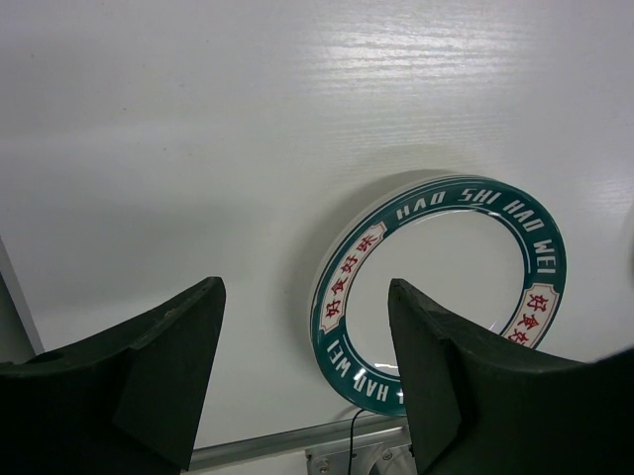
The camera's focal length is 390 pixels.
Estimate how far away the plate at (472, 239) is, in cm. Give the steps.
Real size ≈ 18.4 cm
Edge pixels: (313, 346), (555, 223)
Size in the image = √((555 − 313)² + (346 − 223)²) = 271 px
Distance = focal length × real size / size in the image = 390 × 18.4 / 271 = 26.5 cm
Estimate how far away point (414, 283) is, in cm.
28.9
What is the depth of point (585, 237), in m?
0.318
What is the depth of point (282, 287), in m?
0.273
